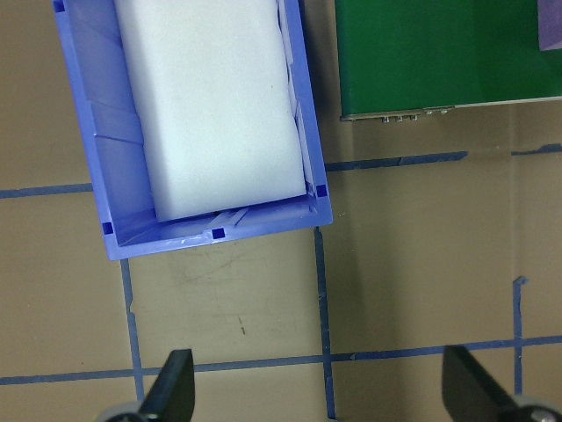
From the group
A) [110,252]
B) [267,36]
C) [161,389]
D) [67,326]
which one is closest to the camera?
[161,389]

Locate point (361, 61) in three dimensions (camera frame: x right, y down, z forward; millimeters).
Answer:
(76, -148, 401)

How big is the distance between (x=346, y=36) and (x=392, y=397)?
1.415 feet

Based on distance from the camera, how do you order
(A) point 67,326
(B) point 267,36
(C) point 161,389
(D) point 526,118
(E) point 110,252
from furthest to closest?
(A) point 67,326, (D) point 526,118, (B) point 267,36, (E) point 110,252, (C) point 161,389

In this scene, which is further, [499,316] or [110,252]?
[499,316]

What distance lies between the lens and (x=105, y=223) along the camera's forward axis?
1.155ft

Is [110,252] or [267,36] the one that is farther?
[267,36]

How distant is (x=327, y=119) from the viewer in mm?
474

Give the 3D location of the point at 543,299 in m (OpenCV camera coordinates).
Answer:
(0.318, 0.108, 0.496)

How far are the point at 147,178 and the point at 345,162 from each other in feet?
0.74

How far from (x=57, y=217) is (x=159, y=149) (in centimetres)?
16.8

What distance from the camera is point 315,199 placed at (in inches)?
14.19

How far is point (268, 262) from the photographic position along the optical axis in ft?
1.63

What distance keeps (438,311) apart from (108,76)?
45.3 cm

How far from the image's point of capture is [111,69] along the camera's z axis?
401 millimetres

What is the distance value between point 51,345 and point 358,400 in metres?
0.40

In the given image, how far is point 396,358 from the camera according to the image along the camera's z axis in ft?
1.67

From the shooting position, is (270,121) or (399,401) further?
(399,401)

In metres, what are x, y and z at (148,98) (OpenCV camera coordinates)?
(-0.146, -0.121, 0.436)

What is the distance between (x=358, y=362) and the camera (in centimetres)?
51.1

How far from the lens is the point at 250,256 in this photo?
1.628 feet

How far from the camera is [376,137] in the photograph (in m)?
0.48

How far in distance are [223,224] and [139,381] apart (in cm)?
28.7
